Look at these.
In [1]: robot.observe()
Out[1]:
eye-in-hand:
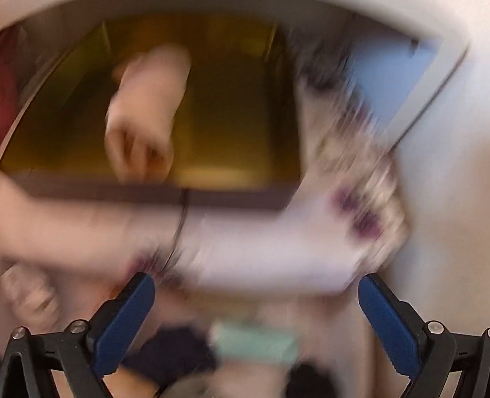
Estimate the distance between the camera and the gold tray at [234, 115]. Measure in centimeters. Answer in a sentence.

The camera depth at the gold tray at [234, 115] is 27.0 cm.

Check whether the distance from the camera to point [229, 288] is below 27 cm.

yep

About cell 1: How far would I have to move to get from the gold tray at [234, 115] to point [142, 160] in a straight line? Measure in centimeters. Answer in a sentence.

Point [142, 160] lies at a distance from the gold tray at [234, 115] of about 13.3 cm.

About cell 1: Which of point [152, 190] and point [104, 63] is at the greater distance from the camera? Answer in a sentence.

Between point [104, 63] and point [152, 190], the one that lies farther from the camera is point [104, 63].

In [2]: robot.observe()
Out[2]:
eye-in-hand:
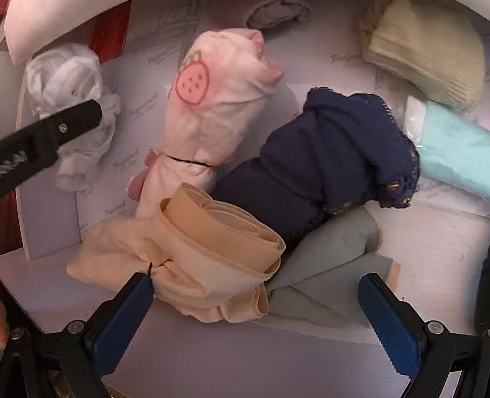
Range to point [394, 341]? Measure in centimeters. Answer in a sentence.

From the look of it, point [394, 341] is 7.2 cm from the camera.

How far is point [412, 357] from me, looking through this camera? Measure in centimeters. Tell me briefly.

Point [412, 357] sits 5.7 cm from the camera.

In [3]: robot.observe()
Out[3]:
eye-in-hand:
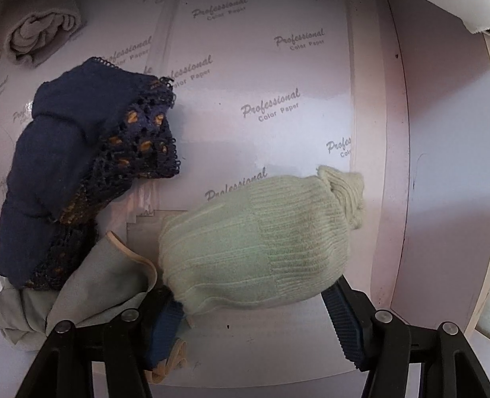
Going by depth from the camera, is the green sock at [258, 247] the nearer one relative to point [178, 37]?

yep

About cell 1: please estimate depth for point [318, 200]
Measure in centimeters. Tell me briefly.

The camera depth at point [318, 200] is 21.7 cm.

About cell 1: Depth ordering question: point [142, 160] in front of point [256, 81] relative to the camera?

yep

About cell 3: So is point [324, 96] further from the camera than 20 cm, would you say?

nope

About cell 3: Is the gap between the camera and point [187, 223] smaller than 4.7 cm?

nope

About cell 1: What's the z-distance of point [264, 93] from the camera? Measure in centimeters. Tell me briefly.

Point [264, 93] is at a depth of 29.1 cm.

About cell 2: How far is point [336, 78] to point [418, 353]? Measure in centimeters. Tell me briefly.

Straight-line distance, point [336, 78] to point [418, 353]: 16.8 cm.

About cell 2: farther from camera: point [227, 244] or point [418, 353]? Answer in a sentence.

Depth comparison of point [227, 244] and point [418, 353]: the farther is point [227, 244].

